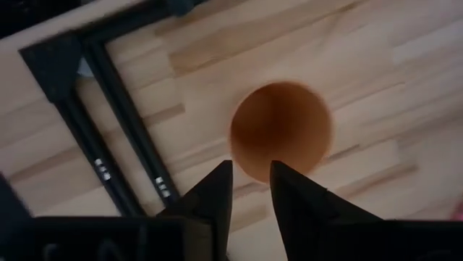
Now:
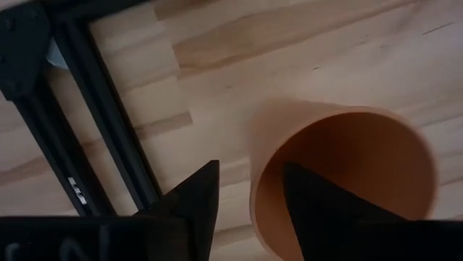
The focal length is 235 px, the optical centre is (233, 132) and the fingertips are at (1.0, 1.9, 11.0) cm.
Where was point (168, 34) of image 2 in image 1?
[165, 46]
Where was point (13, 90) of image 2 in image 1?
[54, 95]
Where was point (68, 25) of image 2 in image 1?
[93, 46]
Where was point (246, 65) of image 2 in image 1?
[223, 65]
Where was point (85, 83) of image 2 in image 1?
[106, 86]
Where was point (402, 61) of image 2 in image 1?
[334, 54]
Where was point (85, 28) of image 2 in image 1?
[103, 47]
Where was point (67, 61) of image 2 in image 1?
[93, 71]
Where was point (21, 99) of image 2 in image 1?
[59, 101]
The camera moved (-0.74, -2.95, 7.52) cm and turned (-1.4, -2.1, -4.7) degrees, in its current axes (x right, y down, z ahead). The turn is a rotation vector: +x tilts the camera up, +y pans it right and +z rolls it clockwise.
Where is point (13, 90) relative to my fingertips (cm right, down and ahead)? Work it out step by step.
Same point in image 1: (54, 95)
Lens distortion: small
Corrected for the turn = (54, 95) rotated by (1.4, 2.1, 4.7) degrees = (70, 76)
Shift in x = 70 - 13 = 57 px
Pixels from centre = 70 - 233 = -163 px
Depth = (focal length × move right - pixels from centre × move ahead) / shift = (235 × (-0.74) - (-163) × 7.52) / 57 = (-173.9 - (-1225.76)) / 57 = 1051.86 / 57 = 18.5 cm
Right of the camera ≈ -17.5 cm
Down from the camera ≈ -3.4 cm
Offset = (right, down, depth) - fingertips = (-17.5, -3.4, 18.5) - (1.0, 1.9, 11.0) = (-18.5, -5.3, 7.5) cm
Between the fingers? no
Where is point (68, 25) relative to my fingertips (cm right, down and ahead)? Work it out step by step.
Same point in image 1: (93, 46)
Lens distortion: small
Corrected for the turn = (93, 46) rotated by (1.4, 2.1, 4.7) degrees = (111, 30)
Shift in x = 111 - 68 = 43 px
Pixels from centre = 111 - 233 = -122 px
Depth = (focal length × move right - pixels from centre × move ahead) / shift = (235 × (-0.74) - (-122) × 7.52) / 43 = (-173.9 - (-917.44)) / 43 = 743.54 / 43 = 17.3 cm
Right of the camera ≈ -12.3 cm
Down from the camera ≈ -8.0 cm
Offset = (right, down, depth) - fingertips = (-12.3, -8.0, 17.3) - (1.0, 1.9, 11.0) = (-13.3, -9.9, 6.3) cm
Between the fingers? no
